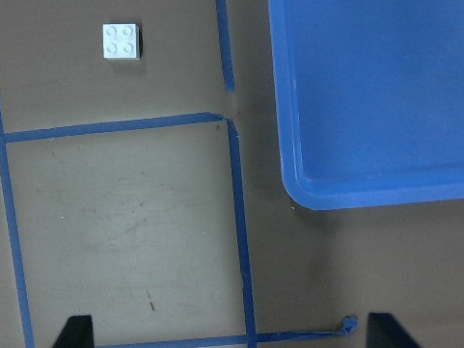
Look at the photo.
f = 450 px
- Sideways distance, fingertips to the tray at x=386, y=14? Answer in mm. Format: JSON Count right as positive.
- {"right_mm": 169}
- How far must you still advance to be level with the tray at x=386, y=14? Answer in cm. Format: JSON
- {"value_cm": 29.5}
